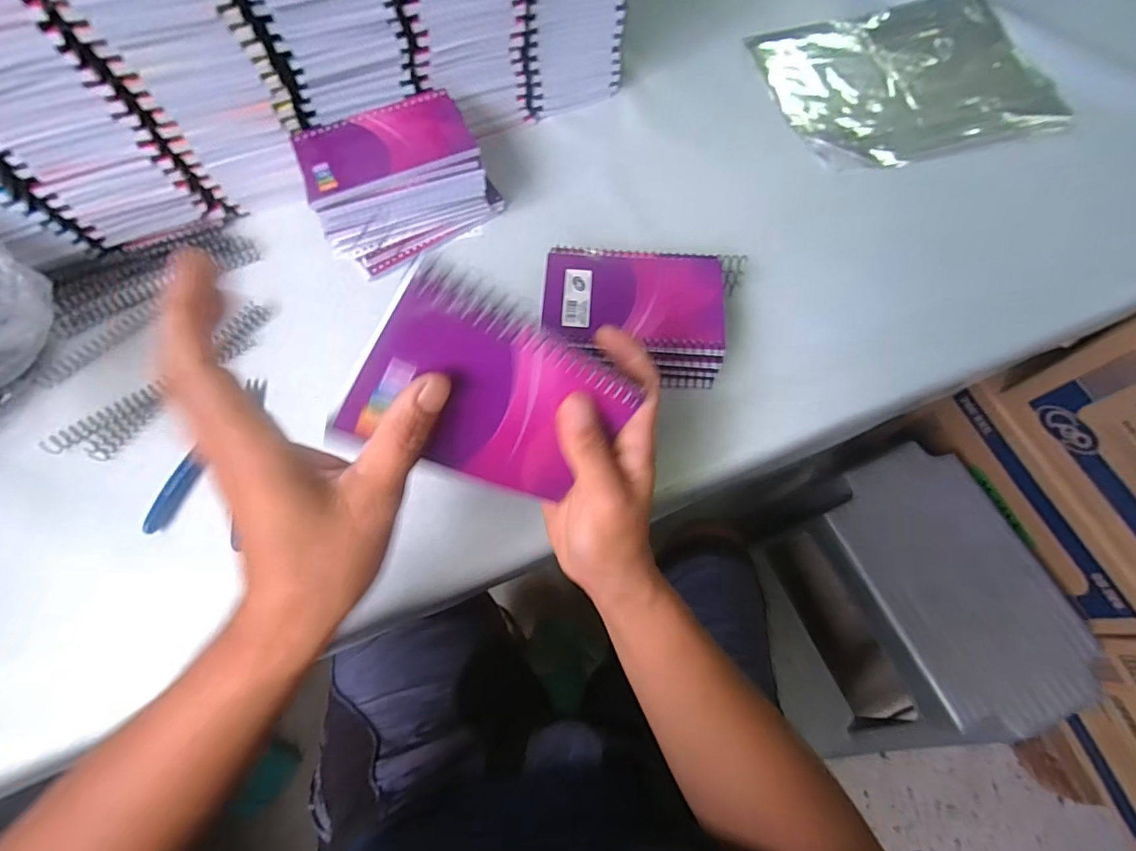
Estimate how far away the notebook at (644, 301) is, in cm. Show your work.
Edges: (542, 296), (725, 306)
True size ≈ 13.4 cm
Size in the image = sqrt((725 - 542)^2 + (306 - 296)^2) = 183 px
Focal length ≈ 520 px
Distance from the camera = focal length * true size / size in the image = 520 * 13.4 / 183 = 38.1 cm
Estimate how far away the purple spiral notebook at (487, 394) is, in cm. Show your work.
Edges: (388, 311), (620, 431)
True size ≈ 12.0 cm
Size in the image = sqrt((620 - 388)^2 + (431 - 311)^2) = 261 px
Distance from the camera = focal length * true size / size in the image = 520 * 12.0 / 261 = 23.9 cm
